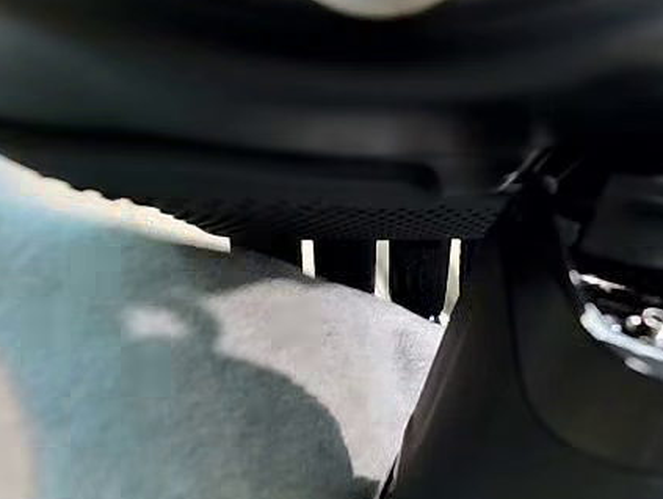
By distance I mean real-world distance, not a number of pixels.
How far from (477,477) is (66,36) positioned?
79 mm

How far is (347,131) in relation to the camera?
6.2cm

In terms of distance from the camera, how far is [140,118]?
0.217 ft

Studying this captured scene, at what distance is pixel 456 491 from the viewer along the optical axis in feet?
0.248

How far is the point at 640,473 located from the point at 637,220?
1.33 inches

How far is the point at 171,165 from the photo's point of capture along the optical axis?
0.073 meters

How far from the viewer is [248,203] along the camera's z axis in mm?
80

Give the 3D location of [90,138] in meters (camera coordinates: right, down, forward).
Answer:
(-0.032, -0.014, 0.070)

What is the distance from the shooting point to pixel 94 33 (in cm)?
5.5

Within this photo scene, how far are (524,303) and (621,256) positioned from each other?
1.6cm

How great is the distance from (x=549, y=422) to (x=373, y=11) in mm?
56

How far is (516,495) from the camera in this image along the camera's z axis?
0.067 meters

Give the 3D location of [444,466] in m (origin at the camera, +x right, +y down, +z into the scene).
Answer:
(0.020, 0.038, 0.078)

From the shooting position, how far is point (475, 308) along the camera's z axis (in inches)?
2.86

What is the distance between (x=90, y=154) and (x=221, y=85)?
2.4cm

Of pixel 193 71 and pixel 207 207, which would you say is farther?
pixel 207 207

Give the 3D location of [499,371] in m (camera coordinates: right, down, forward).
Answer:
(0.025, 0.018, 0.067)

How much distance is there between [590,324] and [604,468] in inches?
0.82

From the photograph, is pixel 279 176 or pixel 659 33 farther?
pixel 279 176

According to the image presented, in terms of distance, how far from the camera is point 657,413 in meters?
0.054
